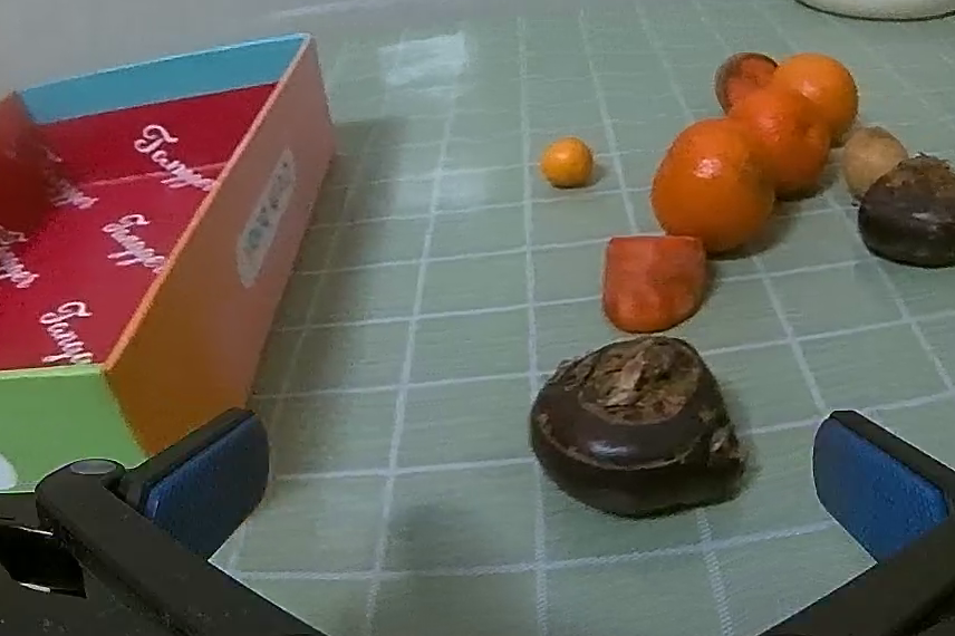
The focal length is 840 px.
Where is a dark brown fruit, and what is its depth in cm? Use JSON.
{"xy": [637, 425], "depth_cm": 17.4}
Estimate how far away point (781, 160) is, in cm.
28.4
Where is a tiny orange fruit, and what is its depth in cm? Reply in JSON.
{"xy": [568, 163], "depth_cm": 32.1}
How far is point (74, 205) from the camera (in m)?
0.364
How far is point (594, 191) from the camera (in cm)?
32.4
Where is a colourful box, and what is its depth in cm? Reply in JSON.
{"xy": [21, 271], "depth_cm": 31.4}
